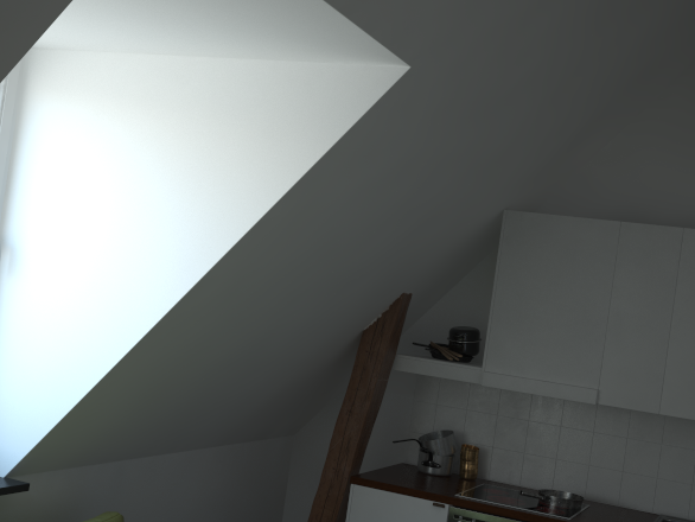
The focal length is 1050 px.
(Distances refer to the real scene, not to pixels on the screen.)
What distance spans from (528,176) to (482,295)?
910 millimetres

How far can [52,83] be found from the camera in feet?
13.3

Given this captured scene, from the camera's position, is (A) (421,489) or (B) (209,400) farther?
(A) (421,489)

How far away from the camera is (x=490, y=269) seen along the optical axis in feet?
19.2

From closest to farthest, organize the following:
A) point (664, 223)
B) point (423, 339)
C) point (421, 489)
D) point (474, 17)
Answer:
point (474, 17) < point (421, 489) < point (664, 223) < point (423, 339)

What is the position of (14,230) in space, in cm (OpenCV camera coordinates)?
(-127, -12, 407)

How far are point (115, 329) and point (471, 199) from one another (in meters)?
1.87

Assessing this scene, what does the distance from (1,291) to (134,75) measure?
98cm

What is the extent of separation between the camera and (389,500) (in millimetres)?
5191

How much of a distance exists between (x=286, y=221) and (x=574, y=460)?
2.59 m

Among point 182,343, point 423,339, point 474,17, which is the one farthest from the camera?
point 423,339

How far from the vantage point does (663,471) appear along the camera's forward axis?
212 inches

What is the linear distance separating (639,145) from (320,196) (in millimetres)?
2458

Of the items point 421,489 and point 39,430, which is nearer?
point 39,430

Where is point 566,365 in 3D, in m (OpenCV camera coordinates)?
(1.09, 0.52, 5.19)

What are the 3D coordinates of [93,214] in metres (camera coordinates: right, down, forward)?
(-0.94, -0.17, 3.93)

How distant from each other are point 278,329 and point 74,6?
1.79 m

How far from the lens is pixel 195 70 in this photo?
3.81 m

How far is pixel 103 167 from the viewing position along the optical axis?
3.93m

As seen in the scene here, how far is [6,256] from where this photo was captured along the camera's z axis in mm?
4073

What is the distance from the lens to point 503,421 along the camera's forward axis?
575 centimetres

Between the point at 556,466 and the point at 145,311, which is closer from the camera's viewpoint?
the point at 145,311

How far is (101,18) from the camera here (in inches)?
135
